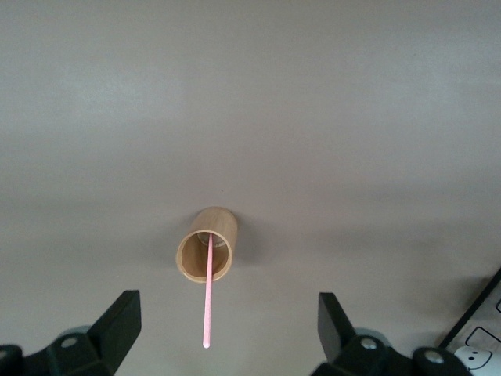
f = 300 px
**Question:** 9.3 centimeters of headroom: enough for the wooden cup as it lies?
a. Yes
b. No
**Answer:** b

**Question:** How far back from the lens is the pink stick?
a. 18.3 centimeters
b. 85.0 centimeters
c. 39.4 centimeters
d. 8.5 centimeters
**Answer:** c

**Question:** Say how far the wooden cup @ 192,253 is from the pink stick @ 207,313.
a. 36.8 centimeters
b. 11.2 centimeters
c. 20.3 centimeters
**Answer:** b

